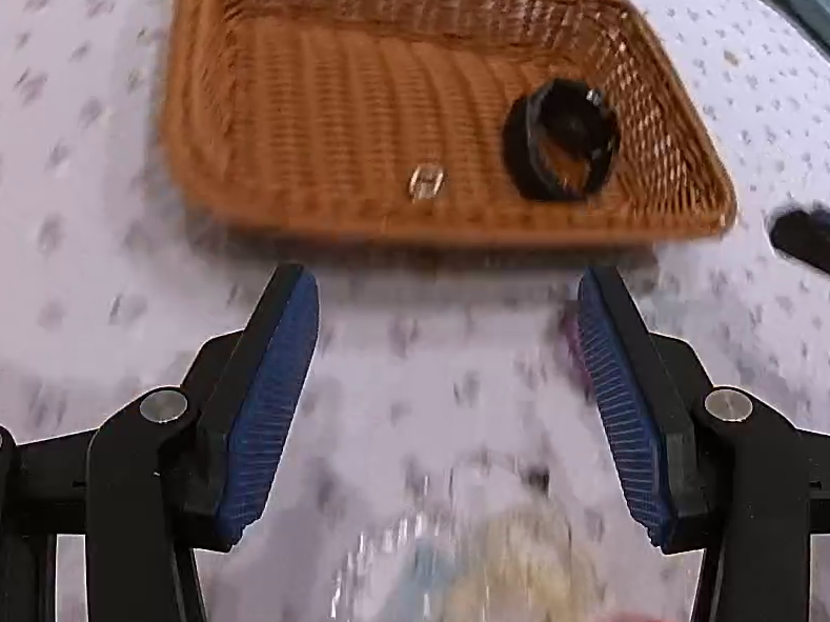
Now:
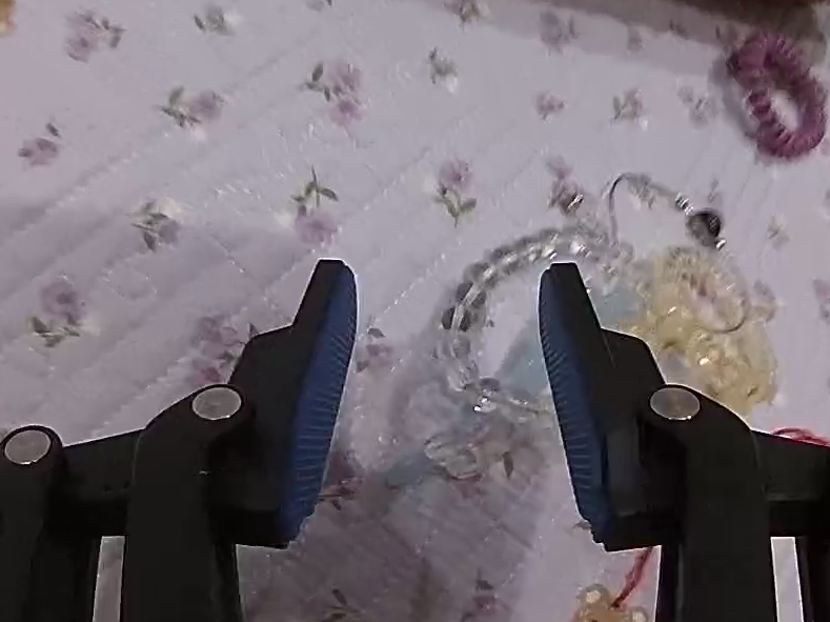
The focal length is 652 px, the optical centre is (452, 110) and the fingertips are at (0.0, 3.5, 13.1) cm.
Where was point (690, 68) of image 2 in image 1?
[523, 337]
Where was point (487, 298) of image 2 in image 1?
[360, 572]
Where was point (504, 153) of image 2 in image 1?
[360, 462]
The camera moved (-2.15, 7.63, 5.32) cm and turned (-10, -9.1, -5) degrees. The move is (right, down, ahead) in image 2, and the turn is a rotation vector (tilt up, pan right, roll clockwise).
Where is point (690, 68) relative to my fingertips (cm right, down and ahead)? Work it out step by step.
Match in image 1: (523, 337)
Lens distortion: too large to triangulate
Estimated depth ≈ 24.4 cm
Right of the camera ≈ 9.4 cm
Down from the camera ≈ -1.6 cm
Offset = (right, down, depth) − fingertips = (9.4, -1.6, 24.4) − (0.0, 3.5, 13.1) = (9.4, -5.1, 11.3) cm
Between the fingers? no
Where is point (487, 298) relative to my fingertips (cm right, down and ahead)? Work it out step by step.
Match in image 1: (360, 572)
Lens distortion: too large to triangulate
Estimated depth ≈ 16.0 cm
Right of the camera ≈ 0.9 cm
Down from the camera ≈ 4.8 cm
Offset = (right, down, depth) − fingertips = (0.9, 4.8, 16.0) − (0.0, 3.5, 13.1) = (0.9, 1.3, 2.9) cm
Between the fingers? no
